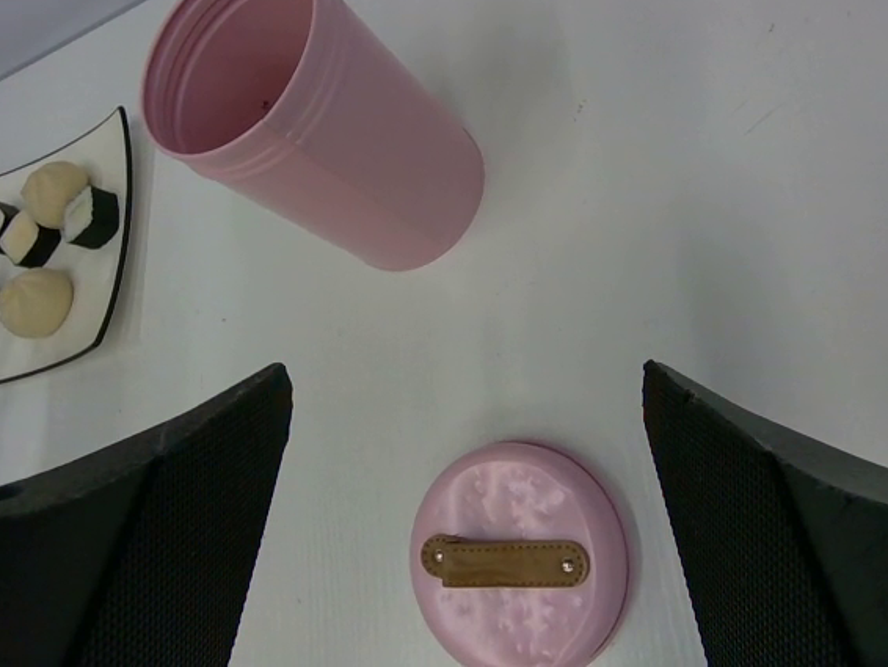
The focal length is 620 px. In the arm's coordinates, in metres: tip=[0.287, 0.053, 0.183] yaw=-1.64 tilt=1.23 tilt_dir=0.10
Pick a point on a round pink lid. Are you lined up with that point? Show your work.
Round pink lid: at (510, 490)
Going straight down, the gripper lands at: (621, 436)
Error right in the image ≈ -0.049 m
Error up in the image ≈ -0.024 m
Image right, in the arm's axes = (cos(yaw), sin(yaw)) = (cos(-1.64), sin(-1.64)) = (-0.069, -0.998)
Image up, in the arm's axes = (-sin(yaw), cos(yaw)) = (0.998, -0.069)
Move = error right · image right + error up · image up = -0.049 · (-0.069, -0.998) + (-0.024) · (0.998, -0.069) = (-0.021, 0.051) m
Target = tip + move = (0.287, 0.053) + (-0.021, 0.051) = (0.266, 0.104) m
Distance to move = √((-0.021)² + 0.051²) = 0.055 m
Lined up (within 0.02 m)? 0.055 ≥ 0.02, so no
